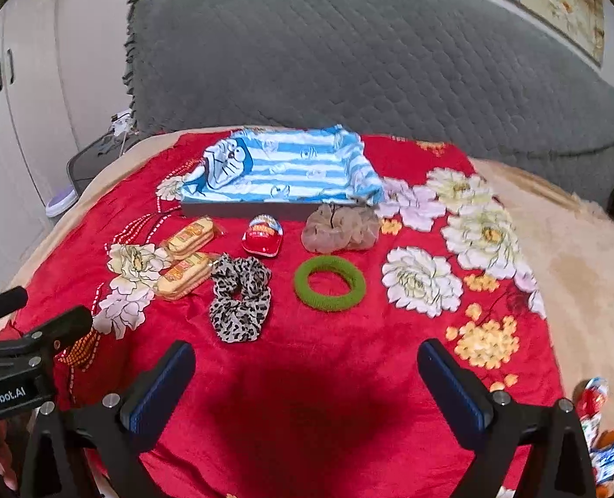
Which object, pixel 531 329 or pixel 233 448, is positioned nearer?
pixel 233 448

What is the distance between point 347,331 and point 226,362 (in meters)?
0.129

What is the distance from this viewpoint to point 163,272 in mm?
331

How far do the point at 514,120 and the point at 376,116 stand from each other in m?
0.485

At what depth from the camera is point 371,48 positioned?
1.928ft

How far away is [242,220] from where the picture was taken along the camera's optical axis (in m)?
0.413

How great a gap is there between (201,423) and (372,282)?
0.245 metres

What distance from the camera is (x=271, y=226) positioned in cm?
35.3

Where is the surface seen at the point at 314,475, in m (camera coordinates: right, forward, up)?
(0.006, 0.164, -0.188)

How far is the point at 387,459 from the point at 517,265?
0.315 metres

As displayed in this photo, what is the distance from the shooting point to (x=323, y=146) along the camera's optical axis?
1.809 feet

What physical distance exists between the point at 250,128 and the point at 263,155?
0.208 m

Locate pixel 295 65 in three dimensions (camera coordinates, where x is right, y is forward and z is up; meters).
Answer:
(-0.035, 0.649, 0.540)

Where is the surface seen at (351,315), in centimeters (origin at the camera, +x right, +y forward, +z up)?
(4.8, 28.1, -7.2)

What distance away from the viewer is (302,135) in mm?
547

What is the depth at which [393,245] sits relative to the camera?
0.354 m

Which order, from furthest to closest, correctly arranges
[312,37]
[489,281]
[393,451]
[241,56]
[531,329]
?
[241,56] → [312,37] → [489,281] → [531,329] → [393,451]

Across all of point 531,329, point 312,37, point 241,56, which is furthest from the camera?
point 241,56

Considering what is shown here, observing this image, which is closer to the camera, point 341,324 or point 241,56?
point 341,324

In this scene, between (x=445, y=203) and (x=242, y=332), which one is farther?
(x=445, y=203)

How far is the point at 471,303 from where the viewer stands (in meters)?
0.277

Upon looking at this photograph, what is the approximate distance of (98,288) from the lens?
0.303m

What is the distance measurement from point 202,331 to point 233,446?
13.0 cm
